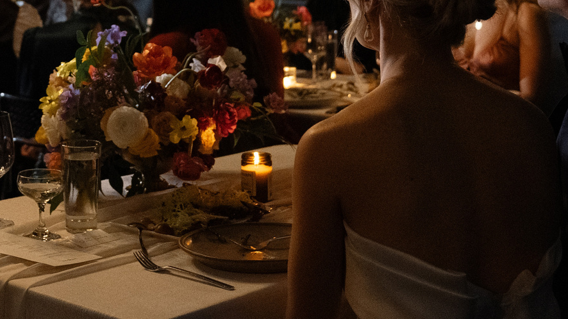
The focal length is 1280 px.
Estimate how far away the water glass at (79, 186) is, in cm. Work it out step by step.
Edges: (81, 139), (82, 231)
Real size ≈ 16.5 cm
Size in pixels = √((82 - 81)² + (231 - 139)²) = 92 px
Depth = focal length × real size / size in pixels = 1280 × 16.5 / 92 = 229.6 cm
